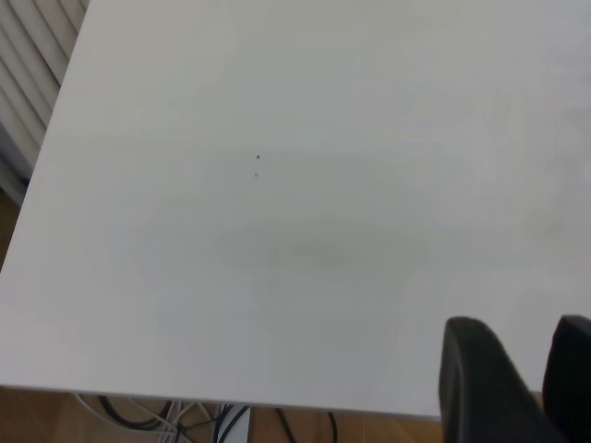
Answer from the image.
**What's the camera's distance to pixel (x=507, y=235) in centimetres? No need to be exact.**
52cm

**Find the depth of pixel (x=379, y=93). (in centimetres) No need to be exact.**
60cm

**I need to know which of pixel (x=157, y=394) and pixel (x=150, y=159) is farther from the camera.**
pixel (x=150, y=159)

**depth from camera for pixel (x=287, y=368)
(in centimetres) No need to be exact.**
48cm

